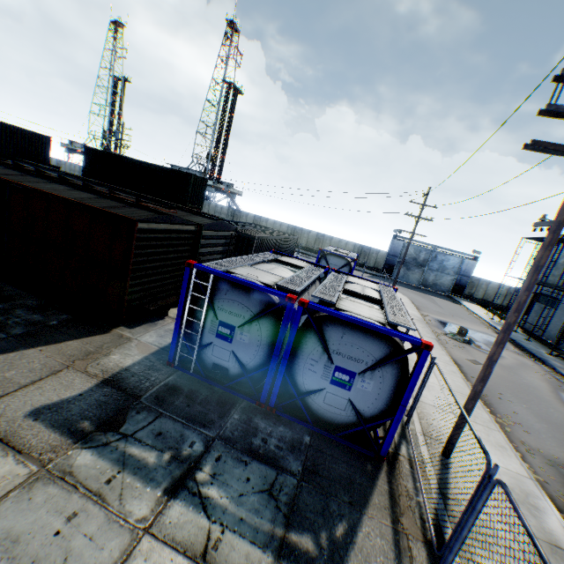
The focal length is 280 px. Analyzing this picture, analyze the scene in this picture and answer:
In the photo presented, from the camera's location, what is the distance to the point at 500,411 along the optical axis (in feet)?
35.4

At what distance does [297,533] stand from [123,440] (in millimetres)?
3491

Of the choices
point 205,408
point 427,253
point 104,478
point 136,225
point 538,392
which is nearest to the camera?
point 104,478

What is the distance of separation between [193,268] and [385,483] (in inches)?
256

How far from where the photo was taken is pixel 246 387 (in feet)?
25.7

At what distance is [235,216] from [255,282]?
42991 millimetres

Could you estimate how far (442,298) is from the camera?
120 feet

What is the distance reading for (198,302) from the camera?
741 cm

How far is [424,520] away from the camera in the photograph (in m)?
5.36

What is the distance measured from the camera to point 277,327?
22.9 feet

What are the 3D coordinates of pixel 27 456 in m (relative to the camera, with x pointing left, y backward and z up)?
(4.15, -4.60, -2.84)

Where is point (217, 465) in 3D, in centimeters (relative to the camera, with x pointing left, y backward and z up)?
(122, -532, -347)

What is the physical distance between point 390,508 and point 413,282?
40.5m

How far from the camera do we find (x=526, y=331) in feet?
91.7

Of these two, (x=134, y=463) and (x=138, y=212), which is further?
(x=138, y=212)

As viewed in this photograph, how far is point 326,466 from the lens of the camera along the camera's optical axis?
19.6 ft

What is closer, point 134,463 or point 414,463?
point 134,463

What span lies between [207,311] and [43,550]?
15.3 ft

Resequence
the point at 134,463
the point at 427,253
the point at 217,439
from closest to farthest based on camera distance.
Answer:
the point at 134,463
the point at 217,439
the point at 427,253

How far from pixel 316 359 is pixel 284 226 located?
134 ft

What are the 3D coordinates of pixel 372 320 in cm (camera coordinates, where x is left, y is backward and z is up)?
(-213, -665, -90)

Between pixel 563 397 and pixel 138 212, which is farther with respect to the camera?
pixel 563 397

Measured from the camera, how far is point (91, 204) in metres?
8.53
